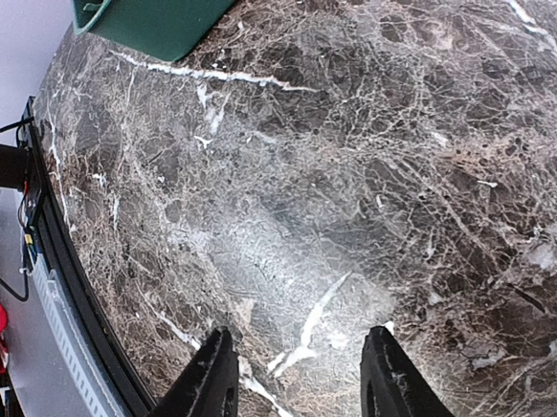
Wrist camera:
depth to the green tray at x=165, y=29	183 mm
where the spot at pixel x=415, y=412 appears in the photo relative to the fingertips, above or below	below
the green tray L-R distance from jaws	94 mm to the left
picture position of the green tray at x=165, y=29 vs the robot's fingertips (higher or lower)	higher
